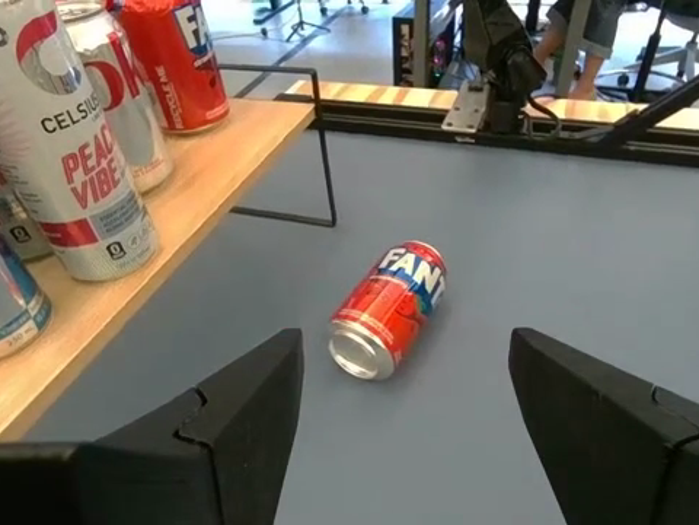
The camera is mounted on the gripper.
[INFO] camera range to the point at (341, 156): 65.7 cm
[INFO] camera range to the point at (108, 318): 25.8 cm
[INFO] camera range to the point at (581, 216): 51.4 cm
